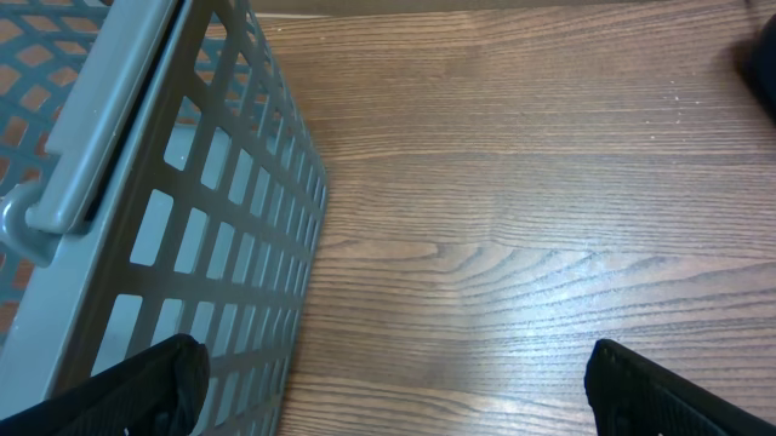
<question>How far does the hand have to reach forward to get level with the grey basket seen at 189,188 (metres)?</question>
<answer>0.065 m</answer>
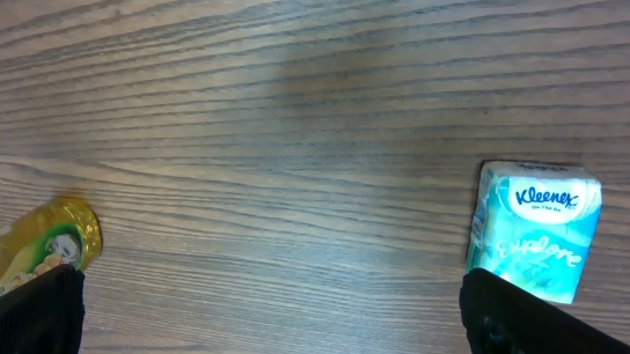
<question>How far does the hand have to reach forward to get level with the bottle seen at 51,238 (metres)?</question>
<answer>0.130 m</answer>
